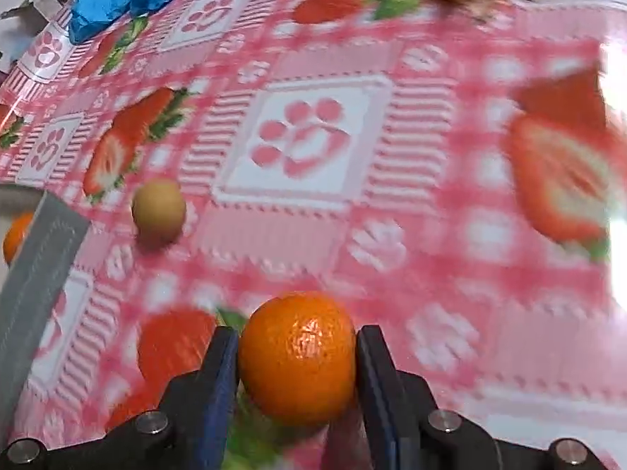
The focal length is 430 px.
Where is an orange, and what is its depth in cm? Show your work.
Position in the image: (296, 342)
Opposite edges: (238, 359), (354, 359)
Span in the image = 354 − 238 = 116 px
Real span ≈ 3.0 cm
Depth = focal length × real span / span in the image = 430 × 3.0 / 116 = 11.1 cm
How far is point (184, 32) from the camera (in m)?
0.298
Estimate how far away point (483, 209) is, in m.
0.136
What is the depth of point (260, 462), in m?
0.128
